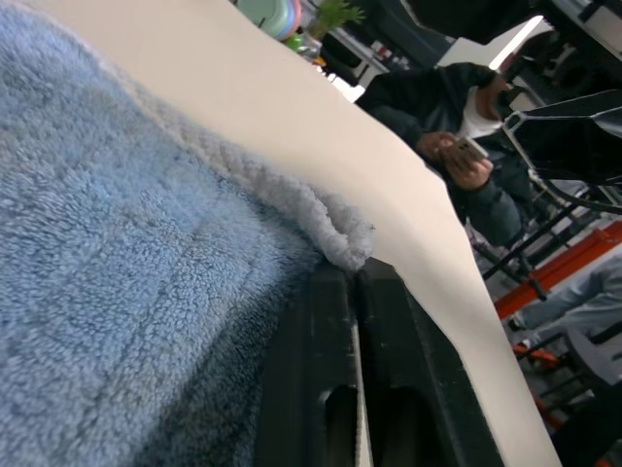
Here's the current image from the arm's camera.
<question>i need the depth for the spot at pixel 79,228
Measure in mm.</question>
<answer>70mm</answer>
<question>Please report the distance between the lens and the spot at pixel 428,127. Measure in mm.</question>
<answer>1108mm</answer>
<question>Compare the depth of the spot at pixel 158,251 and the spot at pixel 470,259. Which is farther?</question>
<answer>The spot at pixel 470,259</answer>
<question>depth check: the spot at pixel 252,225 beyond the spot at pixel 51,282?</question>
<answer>Yes</answer>
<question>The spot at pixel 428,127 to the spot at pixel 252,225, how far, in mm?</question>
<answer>1115mm</answer>
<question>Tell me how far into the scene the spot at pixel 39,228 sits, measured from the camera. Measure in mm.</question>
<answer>66mm</answer>
